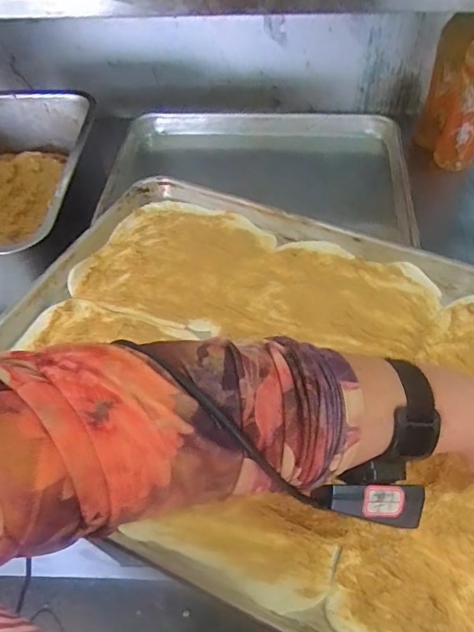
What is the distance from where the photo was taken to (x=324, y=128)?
769 millimetres

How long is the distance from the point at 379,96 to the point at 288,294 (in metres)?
0.694

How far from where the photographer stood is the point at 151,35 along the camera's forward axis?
0.882 meters

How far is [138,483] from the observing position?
8.31 inches

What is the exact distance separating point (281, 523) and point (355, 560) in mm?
64

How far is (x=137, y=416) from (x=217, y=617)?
1.060 meters

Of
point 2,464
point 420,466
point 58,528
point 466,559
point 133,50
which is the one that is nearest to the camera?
point 2,464

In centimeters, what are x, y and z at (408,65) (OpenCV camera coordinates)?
(34.8, -48.0, 100.8)

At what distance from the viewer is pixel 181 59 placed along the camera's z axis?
0.972 m

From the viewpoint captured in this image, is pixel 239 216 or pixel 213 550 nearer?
pixel 213 550

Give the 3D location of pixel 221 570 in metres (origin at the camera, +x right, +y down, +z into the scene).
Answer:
(-0.012, 0.202, 0.328)

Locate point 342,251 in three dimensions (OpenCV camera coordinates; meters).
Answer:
(0.124, -0.067, 0.547)

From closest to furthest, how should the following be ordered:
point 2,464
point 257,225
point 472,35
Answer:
point 2,464
point 257,225
point 472,35

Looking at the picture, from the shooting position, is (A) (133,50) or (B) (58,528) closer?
(B) (58,528)

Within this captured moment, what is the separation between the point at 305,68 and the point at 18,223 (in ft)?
2.198

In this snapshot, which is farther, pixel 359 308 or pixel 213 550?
pixel 359 308

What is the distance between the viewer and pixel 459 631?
0.286 m

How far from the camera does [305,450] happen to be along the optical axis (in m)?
0.234

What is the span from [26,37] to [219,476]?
0.922m

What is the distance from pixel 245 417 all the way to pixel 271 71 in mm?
948

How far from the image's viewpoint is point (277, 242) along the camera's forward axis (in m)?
0.576

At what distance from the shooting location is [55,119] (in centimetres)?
80.6

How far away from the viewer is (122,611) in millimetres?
1031
